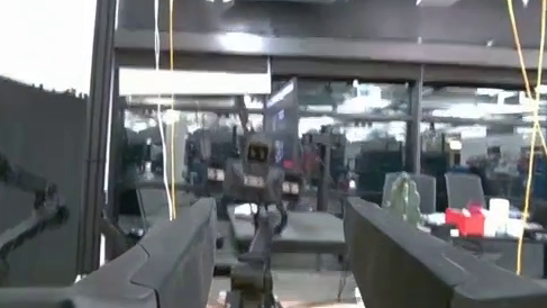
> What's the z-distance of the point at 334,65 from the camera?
3.85 m
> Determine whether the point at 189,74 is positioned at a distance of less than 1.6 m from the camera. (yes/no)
no
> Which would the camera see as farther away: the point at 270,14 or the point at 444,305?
the point at 270,14
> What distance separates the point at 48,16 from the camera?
3.17 m
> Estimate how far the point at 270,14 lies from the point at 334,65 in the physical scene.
0.85 m
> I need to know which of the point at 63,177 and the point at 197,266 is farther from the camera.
the point at 63,177
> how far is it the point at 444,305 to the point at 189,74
3.84 m
